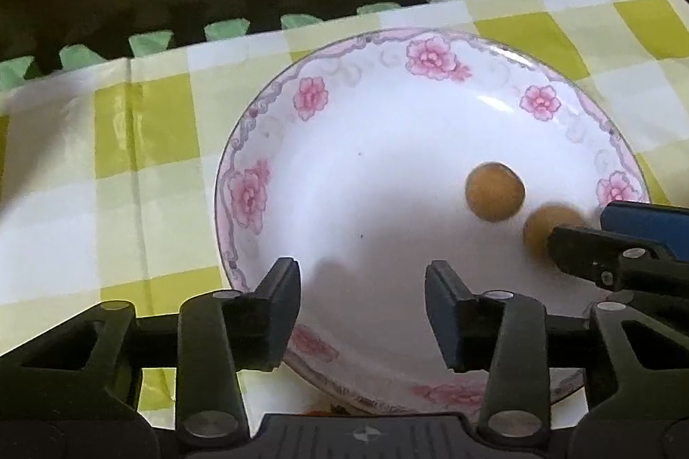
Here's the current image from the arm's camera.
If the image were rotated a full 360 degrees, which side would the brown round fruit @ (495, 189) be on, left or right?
Right.
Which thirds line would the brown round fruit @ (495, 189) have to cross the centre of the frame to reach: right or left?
Left.
